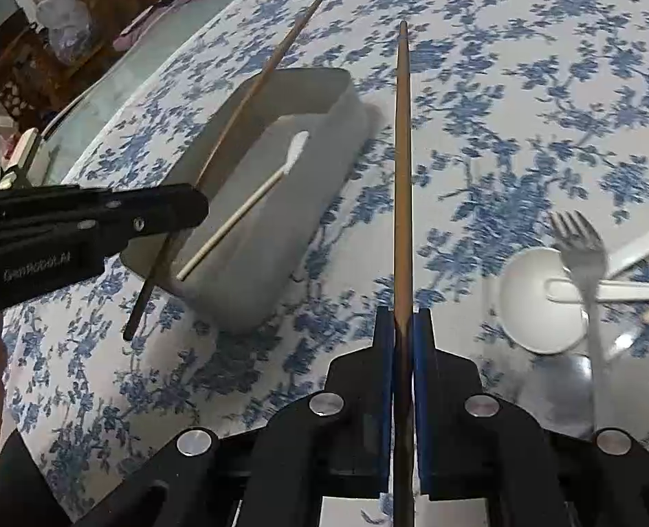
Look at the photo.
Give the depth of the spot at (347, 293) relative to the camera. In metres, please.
0.265 m
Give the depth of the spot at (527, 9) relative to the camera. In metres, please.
0.352 m
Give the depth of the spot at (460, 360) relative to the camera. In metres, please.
0.097 m
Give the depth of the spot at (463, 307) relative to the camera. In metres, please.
0.229 m
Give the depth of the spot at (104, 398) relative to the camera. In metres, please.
0.303 m
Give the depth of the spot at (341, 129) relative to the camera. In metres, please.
0.294 m
